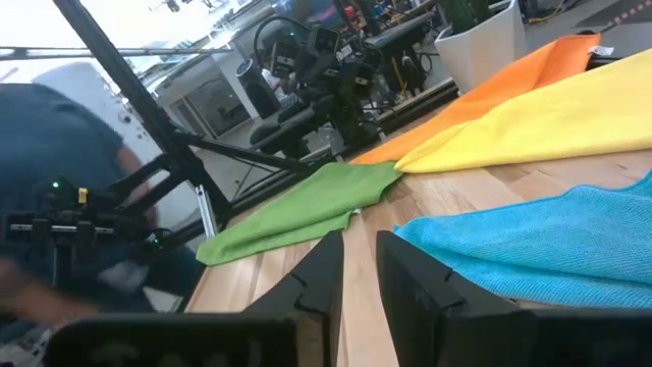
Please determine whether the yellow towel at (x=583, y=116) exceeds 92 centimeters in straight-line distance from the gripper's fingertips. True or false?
False
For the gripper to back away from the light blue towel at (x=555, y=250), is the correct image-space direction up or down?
Up
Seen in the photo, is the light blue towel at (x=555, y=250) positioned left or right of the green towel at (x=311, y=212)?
Right
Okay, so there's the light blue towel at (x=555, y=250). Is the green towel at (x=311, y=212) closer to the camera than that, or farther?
Farther
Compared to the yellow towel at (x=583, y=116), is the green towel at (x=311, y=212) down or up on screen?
Down
